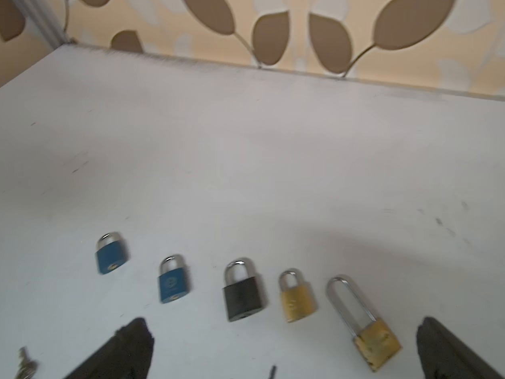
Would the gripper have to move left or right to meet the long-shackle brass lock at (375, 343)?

Easy: right.

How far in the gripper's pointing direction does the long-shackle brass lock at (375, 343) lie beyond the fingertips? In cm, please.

Around 7.6 centimetres forward.

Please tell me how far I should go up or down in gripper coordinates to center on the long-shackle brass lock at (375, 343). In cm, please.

The gripper should go 12.1 centimetres down.

